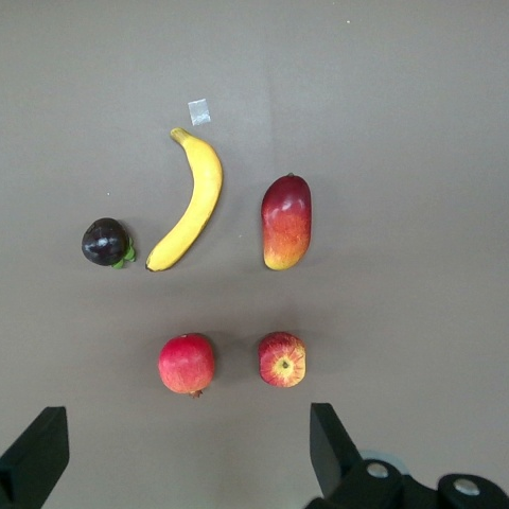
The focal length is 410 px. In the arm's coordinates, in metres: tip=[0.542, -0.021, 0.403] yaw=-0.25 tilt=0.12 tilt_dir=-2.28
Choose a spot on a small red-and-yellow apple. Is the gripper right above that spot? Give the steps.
Small red-and-yellow apple: pixel (281, 349)
Going straight down, the gripper lands at: (225, 245)
Offset right in the picture ≈ 0.071 m
Offset up in the picture ≈ -0.128 m
Picture right, in the arm's axes = (cos(yaw), sin(yaw)) = (cos(-0.25), sin(-0.25)) = (0.969, -0.247)
Picture up, in the arm's axes = (-sin(yaw), cos(yaw)) = (0.247, 0.969)
Move = offset right * picture right + offset up * picture up = 0.071 * (0.969, -0.247) + (-0.128) * (0.247, 0.969) = (0.037, -0.142) m
Goal = tip + move = (0.542, -0.021) + (0.037, -0.142) = (0.579, -0.163) m
Length of the move = sqrt(0.037^2 + (-0.142)^2) = 0.147 m
Lined up (within 0.02 m)? 0.147 >= 0.02, so no
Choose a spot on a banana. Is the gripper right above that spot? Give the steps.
Banana: pixel (168, 251)
Going straight down, the gripper lands at: (225, 245)
Offset right in the picture ≈ -0.075 m
Offset up in the picture ≈ -0.002 m
Picture right, in the arm's axes = (cos(yaw), sin(yaw)) = (cos(-0.25), sin(-0.25)) = (0.969, -0.247)
Picture up, in the arm's axes = (-sin(yaw), cos(yaw)) = (0.247, 0.969)
Move = offset right * picture right + offset up * picture up = -0.075 * (0.969, -0.247) + (-0.002) * (0.247, 0.969) = (-0.073, 0.017) m
Goal = tip + move = (0.542, -0.021) + (-0.073, 0.017) = (0.469, -0.004) m
Length of the move = sqrt((-0.073)^2 + 0.017^2) = 0.075 m
Lined up (within 0.02 m)? 0.075 >= 0.02, so no
